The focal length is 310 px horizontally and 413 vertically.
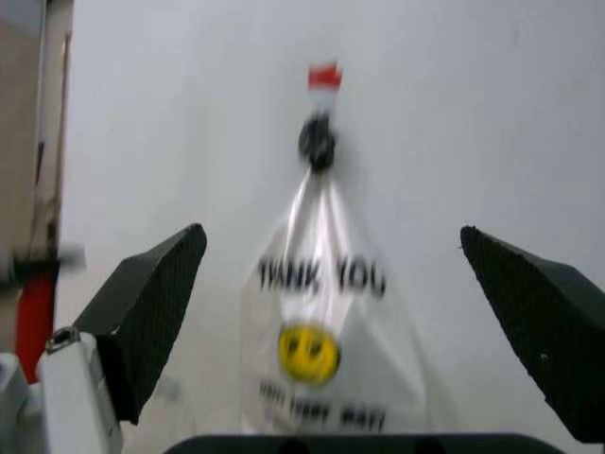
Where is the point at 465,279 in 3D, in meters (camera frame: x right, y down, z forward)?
(0.215, 0.048, 0.396)

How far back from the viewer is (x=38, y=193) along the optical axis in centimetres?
174.8

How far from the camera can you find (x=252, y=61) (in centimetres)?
57.3

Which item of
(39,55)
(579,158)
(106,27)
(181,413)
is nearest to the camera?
(579,158)

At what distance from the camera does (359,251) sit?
1.416 ft

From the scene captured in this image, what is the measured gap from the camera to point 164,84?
680 mm

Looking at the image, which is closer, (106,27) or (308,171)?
(308,171)

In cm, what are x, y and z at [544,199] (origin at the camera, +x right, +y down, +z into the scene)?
(29.3, -2.8, 36.4)

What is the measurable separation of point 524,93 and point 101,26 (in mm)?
947

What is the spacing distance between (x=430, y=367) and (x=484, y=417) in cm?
7.3

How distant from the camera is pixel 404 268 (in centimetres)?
43.1

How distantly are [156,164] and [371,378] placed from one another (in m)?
0.56

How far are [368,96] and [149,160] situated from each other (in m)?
0.49

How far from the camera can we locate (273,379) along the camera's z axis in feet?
1.55

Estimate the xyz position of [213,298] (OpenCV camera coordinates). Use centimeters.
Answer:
(-16.3, 9.7, 58.3)

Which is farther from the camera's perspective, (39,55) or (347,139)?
(39,55)

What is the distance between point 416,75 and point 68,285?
35.45 inches

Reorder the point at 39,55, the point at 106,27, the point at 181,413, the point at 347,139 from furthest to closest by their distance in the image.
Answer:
the point at 39,55, the point at 106,27, the point at 181,413, the point at 347,139

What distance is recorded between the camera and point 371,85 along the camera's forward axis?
467 millimetres

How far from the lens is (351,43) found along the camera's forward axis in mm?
486

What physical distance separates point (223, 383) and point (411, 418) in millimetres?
336

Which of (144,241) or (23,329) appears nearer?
(144,241)

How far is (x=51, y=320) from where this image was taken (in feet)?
2.79
